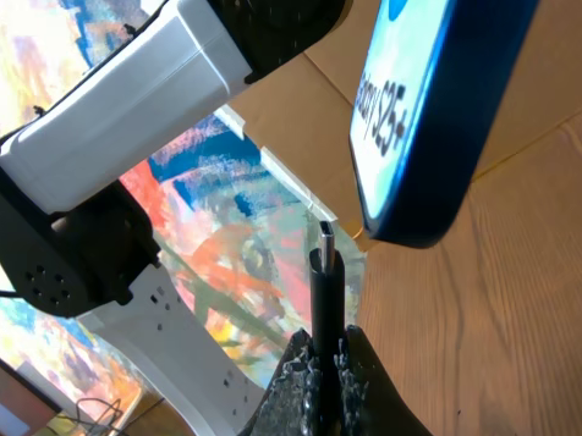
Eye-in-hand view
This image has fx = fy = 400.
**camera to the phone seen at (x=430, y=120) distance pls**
3.7 cm or so.

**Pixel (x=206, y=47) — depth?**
20.2 cm or so.

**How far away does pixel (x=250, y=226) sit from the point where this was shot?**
Somewhere near 102.2 cm.

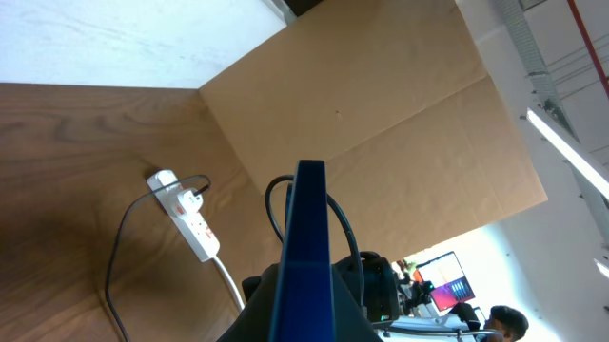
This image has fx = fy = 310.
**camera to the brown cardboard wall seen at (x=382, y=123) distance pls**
90.7 cm or so.

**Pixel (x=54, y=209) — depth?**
42.9 cm or so.

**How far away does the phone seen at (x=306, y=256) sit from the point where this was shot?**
Somewhere near 7.8 cm.

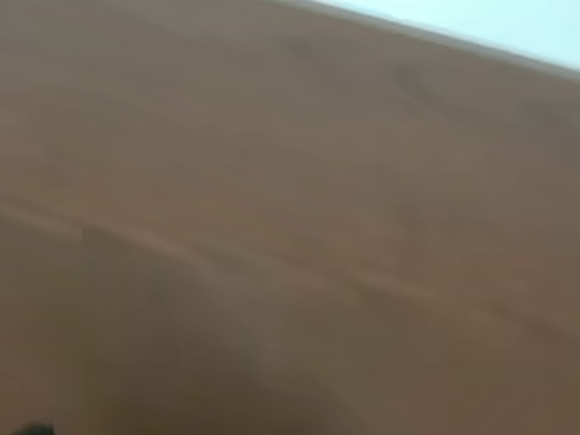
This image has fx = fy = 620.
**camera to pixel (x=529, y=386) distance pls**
27.0 cm or so.

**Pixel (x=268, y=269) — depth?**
29.5 cm or so.

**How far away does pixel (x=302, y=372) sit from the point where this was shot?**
Somewhere near 25.4 cm.

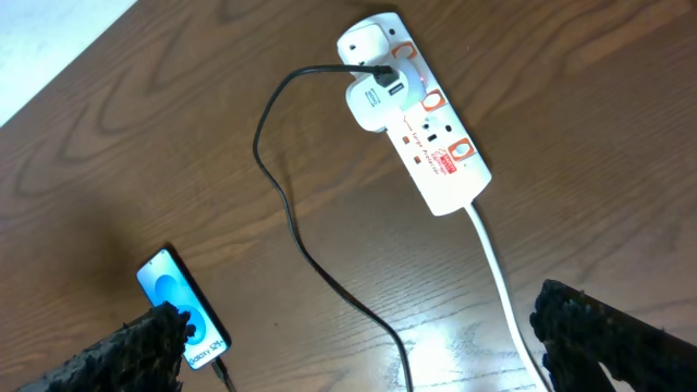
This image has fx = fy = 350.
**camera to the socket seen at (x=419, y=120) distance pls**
33.7 cm or so.

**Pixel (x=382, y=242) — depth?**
38.4 cm or so.

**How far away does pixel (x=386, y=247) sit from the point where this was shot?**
Somewhere near 38.4 cm.

